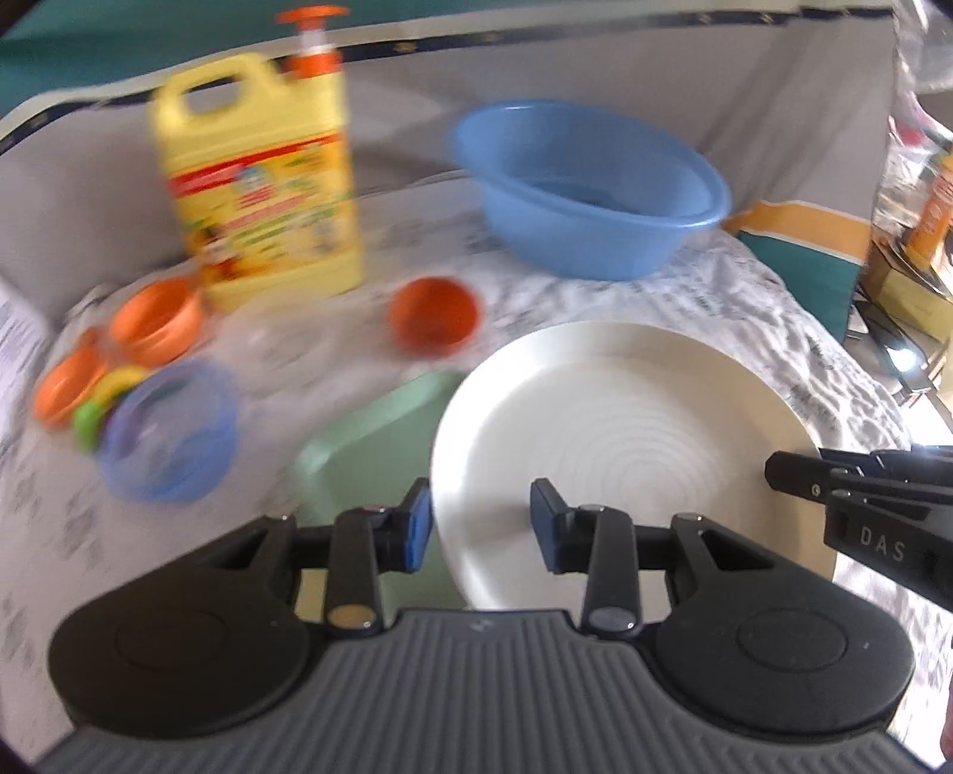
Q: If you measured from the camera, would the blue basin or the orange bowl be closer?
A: the orange bowl
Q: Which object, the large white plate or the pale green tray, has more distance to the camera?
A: The farther one is the pale green tray.
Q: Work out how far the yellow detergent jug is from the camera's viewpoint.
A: 28.3 centimeters, roughly.
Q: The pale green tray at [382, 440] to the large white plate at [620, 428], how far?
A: I'd say 15.7 centimeters.
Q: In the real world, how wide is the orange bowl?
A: I'd estimate 6.8 centimeters.
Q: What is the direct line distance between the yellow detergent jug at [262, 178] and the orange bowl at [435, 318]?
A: Estimated: 17.8 centimeters.
